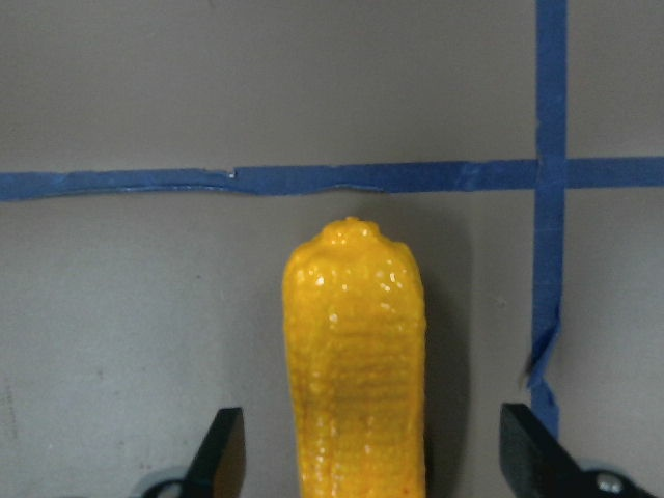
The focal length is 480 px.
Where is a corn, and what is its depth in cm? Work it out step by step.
Position in the image: (354, 301)
Endpoints: (287, 357), (423, 357)
Apparent span = 423 - 287 = 136 px
Actual span ≈ 3.8 cm
Distance = focal length × actual span / apparent span = 480 × 3.8 / 136 = 13.4 cm
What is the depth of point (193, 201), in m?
0.164
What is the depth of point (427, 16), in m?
0.154
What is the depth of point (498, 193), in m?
0.160
